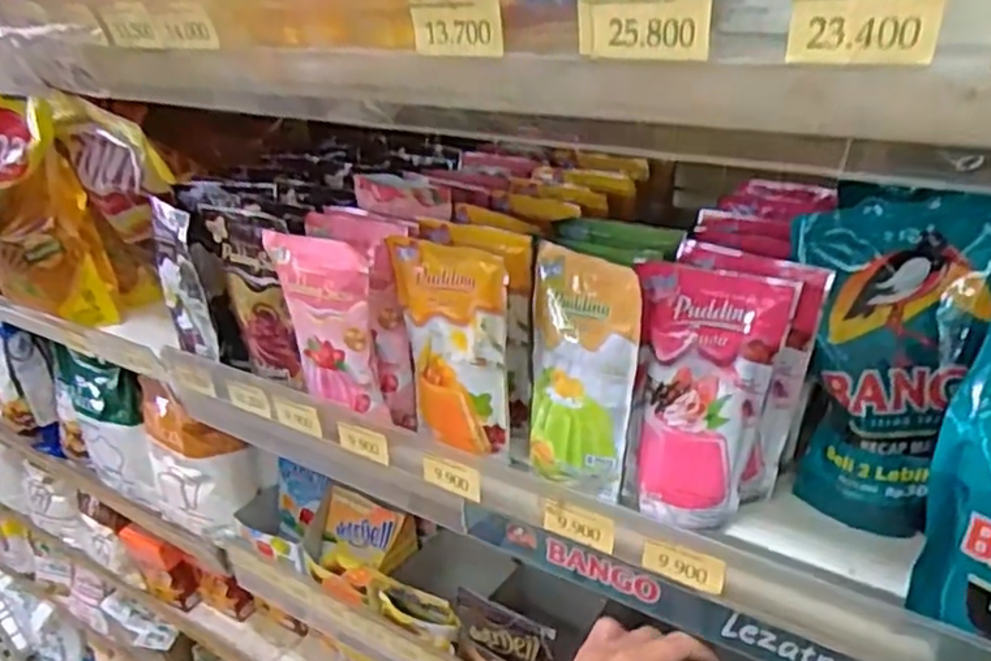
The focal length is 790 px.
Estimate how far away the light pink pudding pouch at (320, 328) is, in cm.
59.9
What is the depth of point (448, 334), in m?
0.557
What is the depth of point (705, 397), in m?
0.489
